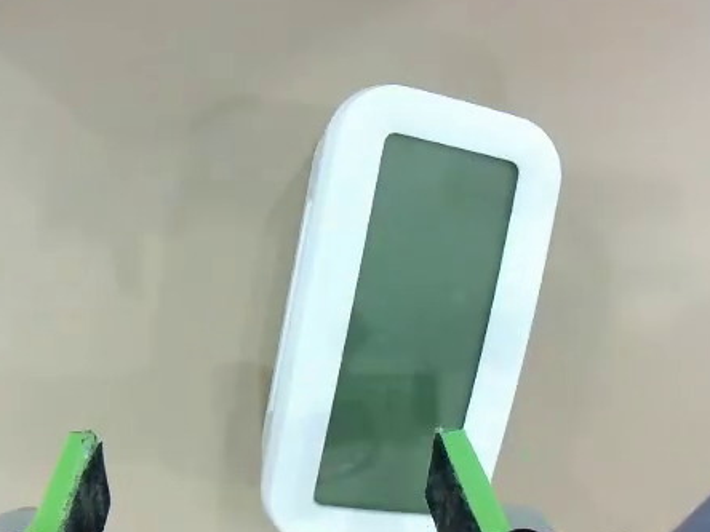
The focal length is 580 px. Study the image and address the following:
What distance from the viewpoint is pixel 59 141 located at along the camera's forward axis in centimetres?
18.2

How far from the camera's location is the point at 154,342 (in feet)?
0.633

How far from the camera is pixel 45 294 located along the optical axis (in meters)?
0.185

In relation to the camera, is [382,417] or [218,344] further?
[218,344]

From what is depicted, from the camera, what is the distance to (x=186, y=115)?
189 mm

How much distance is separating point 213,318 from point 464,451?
10.6 centimetres

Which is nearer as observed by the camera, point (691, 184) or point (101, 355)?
point (101, 355)

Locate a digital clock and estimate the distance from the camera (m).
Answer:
[416, 315], 0.162 m

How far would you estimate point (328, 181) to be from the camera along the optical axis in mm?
153

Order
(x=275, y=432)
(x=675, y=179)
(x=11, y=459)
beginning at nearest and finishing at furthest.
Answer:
(x=275, y=432), (x=11, y=459), (x=675, y=179)

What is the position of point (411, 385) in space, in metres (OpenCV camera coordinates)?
(0.017, 0.034, 0.163)

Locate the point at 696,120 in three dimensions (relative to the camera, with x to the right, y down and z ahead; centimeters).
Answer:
(15.3, -6.6, 22.3)

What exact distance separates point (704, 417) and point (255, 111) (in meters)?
0.242

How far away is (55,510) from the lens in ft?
0.317

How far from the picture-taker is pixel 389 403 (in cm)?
16.2

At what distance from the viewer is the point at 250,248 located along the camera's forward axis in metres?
0.196

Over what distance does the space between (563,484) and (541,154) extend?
0.472 feet

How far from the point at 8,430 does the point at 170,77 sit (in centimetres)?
14.5
